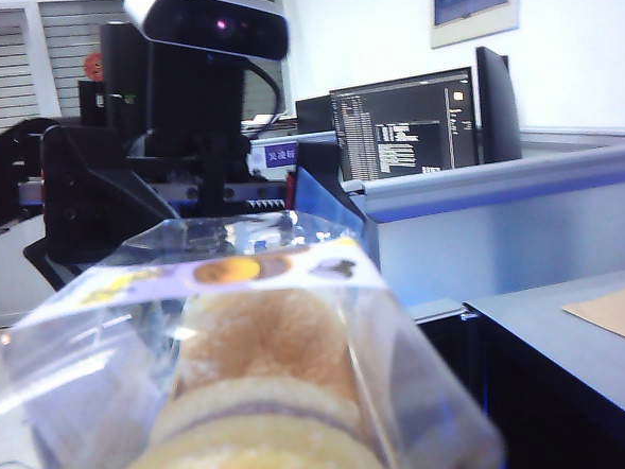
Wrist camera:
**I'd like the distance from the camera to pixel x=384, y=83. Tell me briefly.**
Maybe 55.9 inches.

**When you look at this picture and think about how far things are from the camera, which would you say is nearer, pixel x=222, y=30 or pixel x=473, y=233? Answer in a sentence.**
Pixel x=222, y=30 sits closer.

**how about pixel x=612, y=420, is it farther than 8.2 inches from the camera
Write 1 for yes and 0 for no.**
1

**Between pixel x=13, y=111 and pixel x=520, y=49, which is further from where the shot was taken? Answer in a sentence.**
Pixel x=13, y=111 is further away.

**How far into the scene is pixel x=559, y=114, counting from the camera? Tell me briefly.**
Roughly 43.5 inches.

